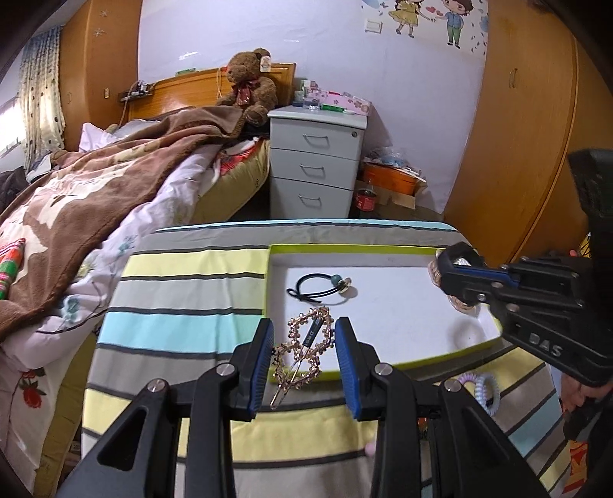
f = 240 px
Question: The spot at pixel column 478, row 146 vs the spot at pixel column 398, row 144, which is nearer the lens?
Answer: spot at pixel column 478, row 146

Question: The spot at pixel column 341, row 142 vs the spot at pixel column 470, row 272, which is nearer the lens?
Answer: spot at pixel column 470, row 272

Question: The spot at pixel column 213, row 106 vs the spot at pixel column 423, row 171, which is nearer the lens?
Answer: spot at pixel column 213, row 106

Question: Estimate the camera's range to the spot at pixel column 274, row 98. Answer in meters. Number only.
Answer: 0.925

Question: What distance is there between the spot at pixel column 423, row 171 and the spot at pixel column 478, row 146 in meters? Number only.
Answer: 0.420

